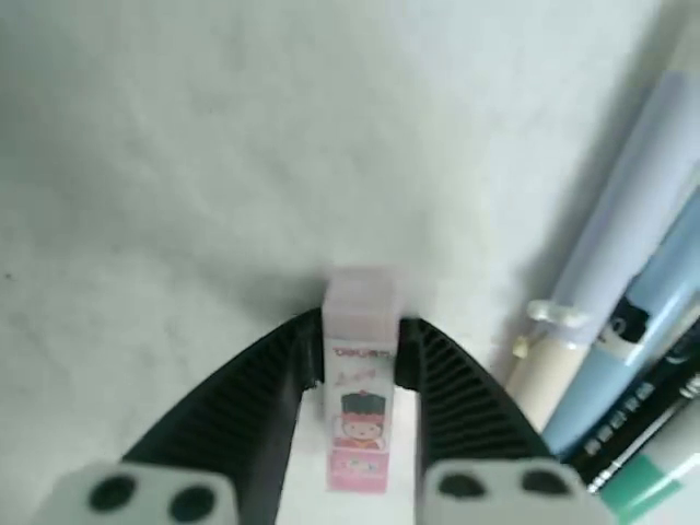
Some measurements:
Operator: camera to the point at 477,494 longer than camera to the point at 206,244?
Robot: no
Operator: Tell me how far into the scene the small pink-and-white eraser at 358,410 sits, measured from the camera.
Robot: 142 mm
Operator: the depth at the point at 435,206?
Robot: 137 mm
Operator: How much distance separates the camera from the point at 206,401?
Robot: 100 mm
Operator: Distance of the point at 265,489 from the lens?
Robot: 95 mm
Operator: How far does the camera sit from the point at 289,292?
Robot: 156 mm
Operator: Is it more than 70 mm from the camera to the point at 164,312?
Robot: yes
